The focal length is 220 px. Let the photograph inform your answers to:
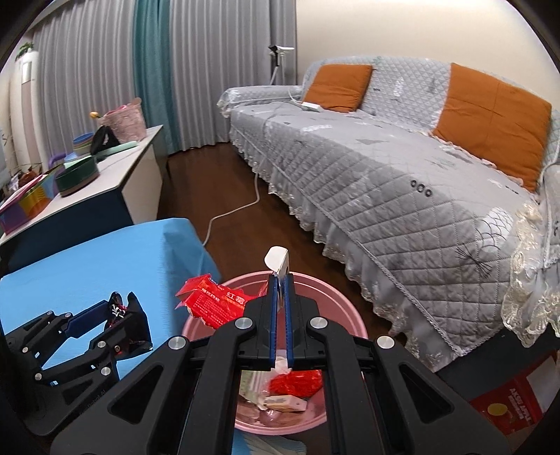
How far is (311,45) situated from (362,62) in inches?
34.70

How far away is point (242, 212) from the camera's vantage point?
3.341ft

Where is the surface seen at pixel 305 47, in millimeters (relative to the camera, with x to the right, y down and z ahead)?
(256, -1859, 1597)

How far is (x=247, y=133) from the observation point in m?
1.162

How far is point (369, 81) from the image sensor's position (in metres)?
0.998

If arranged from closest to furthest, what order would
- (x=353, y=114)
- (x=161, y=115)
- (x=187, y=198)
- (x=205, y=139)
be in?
1. (x=353, y=114)
2. (x=187, y=198)
3. (x=161, y=115)
4. (x=205, y=139)

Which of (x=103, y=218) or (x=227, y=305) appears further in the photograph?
(x=103, y=218)

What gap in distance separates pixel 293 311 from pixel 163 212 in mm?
1166

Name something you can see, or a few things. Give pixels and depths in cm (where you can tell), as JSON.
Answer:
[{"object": "torn red-and-white carton", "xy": [210, 304], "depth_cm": 14.0}, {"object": "pink bin", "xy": [333, 293], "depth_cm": 30.8}, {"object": "white cable", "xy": [230, 212]}]

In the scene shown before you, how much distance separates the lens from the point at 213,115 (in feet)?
6.218

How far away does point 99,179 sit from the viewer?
395 mm

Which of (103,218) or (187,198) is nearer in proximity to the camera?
(103,218)

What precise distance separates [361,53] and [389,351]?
166.6 cm

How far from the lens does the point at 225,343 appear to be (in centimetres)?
6.8

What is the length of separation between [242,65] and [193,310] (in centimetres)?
237.0

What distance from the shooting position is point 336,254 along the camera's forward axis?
64.4cm

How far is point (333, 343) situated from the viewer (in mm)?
67

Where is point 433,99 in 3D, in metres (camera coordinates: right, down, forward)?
(0.730, -0.617, 0.681)
